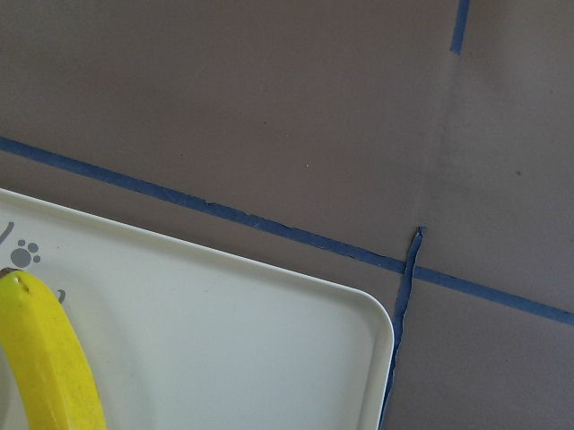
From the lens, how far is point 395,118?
35.7cm

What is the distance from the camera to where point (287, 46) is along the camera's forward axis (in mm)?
359

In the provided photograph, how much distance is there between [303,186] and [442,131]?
13.4 cm

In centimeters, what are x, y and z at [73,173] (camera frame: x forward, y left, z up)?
(31.1, 15.9, 3.3)

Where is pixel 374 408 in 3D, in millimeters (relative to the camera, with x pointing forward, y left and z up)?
(298, -62, -137)

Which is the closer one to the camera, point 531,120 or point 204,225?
point 204,225

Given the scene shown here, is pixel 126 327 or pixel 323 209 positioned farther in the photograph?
pixel 323 209

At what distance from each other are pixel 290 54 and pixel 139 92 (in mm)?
129

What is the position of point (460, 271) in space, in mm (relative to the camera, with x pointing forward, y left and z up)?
(335, -139, -44)

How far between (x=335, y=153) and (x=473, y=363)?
196 millimetres

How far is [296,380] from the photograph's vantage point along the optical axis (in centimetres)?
29.9

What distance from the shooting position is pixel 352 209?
1.097 ft

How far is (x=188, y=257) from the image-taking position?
1.005 ft

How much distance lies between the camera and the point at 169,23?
348 mm

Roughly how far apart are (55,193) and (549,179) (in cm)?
40.4

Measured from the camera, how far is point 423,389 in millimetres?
312

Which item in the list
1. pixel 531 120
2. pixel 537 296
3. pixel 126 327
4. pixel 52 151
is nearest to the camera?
pixel 126 327

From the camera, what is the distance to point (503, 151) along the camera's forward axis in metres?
0.364

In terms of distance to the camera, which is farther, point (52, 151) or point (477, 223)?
point (477, 223)

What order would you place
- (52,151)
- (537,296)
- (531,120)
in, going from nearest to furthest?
(52,151), (537,296), (531,120)

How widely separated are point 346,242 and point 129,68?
22.3 centimetres

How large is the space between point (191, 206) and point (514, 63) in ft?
1.056

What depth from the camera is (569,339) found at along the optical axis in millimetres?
335
